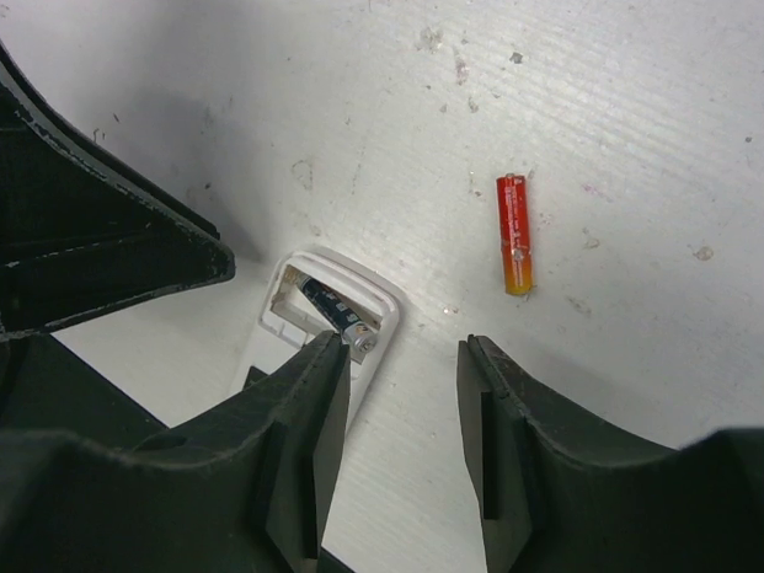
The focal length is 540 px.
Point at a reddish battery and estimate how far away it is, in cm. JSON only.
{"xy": [519, 284], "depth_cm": 19.1}
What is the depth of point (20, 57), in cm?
26.3
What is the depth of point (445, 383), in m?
0.21
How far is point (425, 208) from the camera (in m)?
0.21
